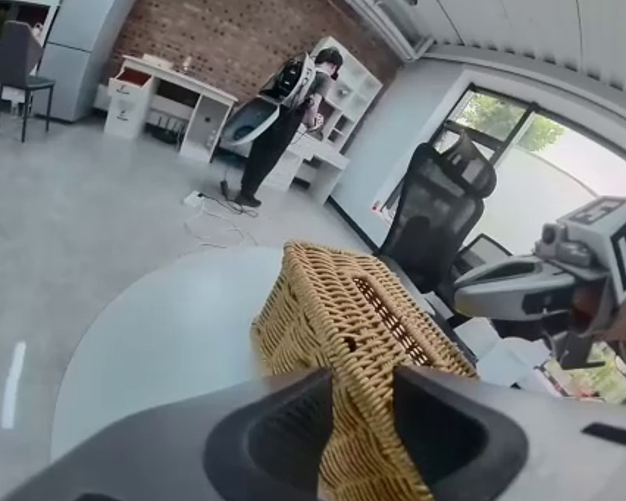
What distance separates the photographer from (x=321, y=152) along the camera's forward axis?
2.62 metres

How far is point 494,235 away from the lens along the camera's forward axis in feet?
5.92

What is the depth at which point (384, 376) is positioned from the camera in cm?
10.8

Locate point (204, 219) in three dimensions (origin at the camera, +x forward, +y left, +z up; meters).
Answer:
(1.528, 0.755, 0.213)

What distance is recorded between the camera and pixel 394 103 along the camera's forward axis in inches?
106.64

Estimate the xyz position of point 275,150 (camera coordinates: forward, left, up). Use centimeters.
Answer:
(173.5, 31.8, 79.8)

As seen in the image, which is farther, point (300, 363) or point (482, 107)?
point (482, 107)

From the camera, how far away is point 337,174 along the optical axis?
301.7cm

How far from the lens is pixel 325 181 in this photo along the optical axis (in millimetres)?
3176

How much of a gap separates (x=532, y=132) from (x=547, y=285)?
2851 mm

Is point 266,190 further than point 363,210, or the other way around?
point 363,210

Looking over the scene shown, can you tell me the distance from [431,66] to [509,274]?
3595mm

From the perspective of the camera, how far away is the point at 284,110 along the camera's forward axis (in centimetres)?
153.9

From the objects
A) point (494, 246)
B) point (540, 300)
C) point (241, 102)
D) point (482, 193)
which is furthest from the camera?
point (241, 102)

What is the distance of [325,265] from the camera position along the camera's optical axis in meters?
0.18

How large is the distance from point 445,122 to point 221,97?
2.64 metres

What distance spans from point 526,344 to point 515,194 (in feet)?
5.08

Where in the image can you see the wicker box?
(368, 445)
